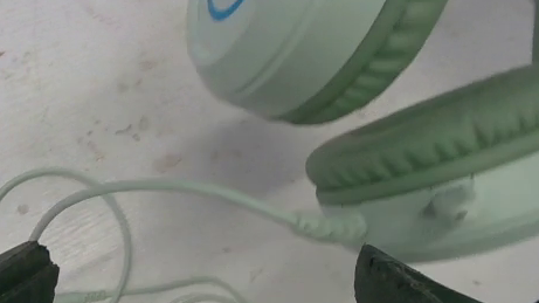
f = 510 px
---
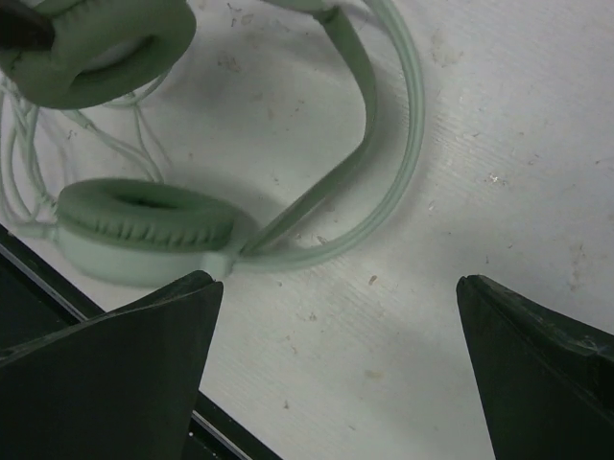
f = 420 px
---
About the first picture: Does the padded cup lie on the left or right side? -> right
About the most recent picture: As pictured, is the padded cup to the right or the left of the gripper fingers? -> left
